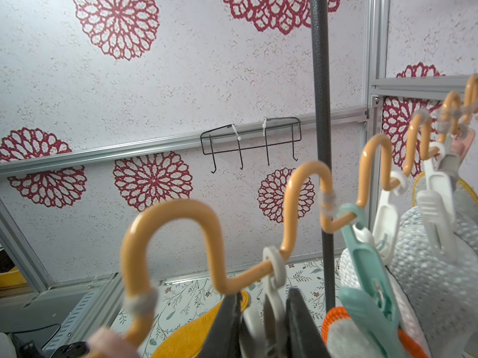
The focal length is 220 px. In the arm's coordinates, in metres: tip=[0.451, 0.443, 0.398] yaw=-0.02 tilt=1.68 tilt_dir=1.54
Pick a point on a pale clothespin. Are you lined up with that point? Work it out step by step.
Pale clothespin: pixel (271, 310)
Where the gripper would land if it went straight down: (264, 302)
Error right in the image ≈ 0.003 m
Error up in the image ≈ -0.009 m
Image right, in the arm's axes = (cos(yaw), sin(yaw)) = (cos(-0.02), sin(-0.02)) = (1.000, -0.020)
Image up, in the arm's axes = (-sin(yaw), cos(yaw)) = (0.020, 1.000)
Move = error right × image right + error up × image up = 0.003 × (1.000, -0.020) + (-0.009) × (0.020, 1.000) = (0.003, -0.009) m
Goal = tip + move = (0.451, 0.443) + (0.003, -0.009) = (0.454, 0.434) m
Length of the move = √(0.003² + (-0.009)²) = 0.009 m
Lined up (within 0.02 m)? 0.009 < 0.02, so yes
